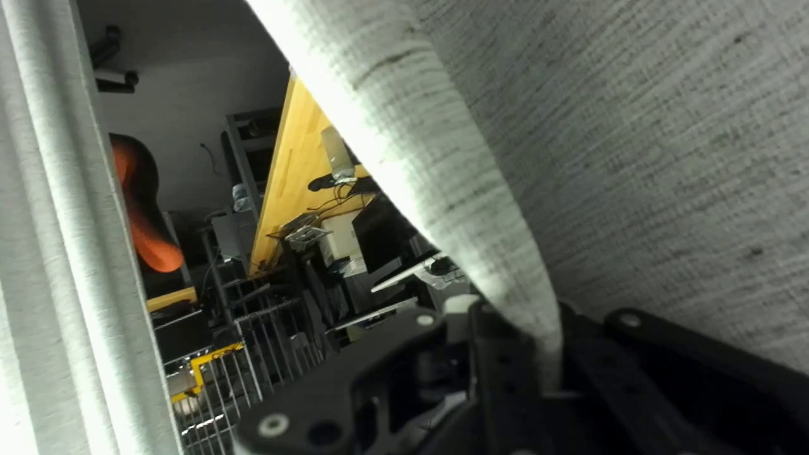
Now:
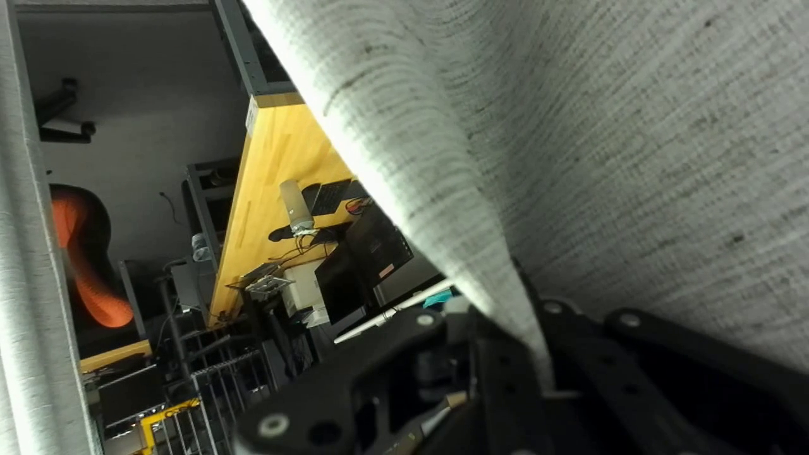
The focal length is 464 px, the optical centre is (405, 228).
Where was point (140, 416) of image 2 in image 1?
[187, 358]
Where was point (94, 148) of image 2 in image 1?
[138, 98]
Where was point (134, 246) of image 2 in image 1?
[177, 197]
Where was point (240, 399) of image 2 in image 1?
[280, 344]
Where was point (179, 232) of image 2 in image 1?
[219, 184]
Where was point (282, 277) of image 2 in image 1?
[320, 227]
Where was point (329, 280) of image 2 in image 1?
[367, 230]
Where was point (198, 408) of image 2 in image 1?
[242, 351]
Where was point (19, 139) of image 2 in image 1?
[78, 83]
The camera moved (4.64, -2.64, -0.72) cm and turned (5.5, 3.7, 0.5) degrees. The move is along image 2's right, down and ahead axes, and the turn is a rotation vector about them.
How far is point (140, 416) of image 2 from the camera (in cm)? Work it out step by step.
Match in image 1: (187, 358)
Lens distortion: small
Corrected for the turn = (187, 358) rotated by (-5.5, -3.7, -0.5) degrees = (143, 415)
Shift in x = 143 - 140 = 3 px, too small to triangulate
Estimated depth ≈ 380.8 cm
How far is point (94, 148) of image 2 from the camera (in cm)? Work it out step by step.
Match in image 1: (138, 98)
Lens distortion: small
Corrected for the turn = (138, 98) rotated by (-5.5, -3.7, -0.5) degrees = (102, 143)
Shift in x = 102 - 94 = 8 px, too small to triangulate
Estimated depth ≈ 269.6 cm
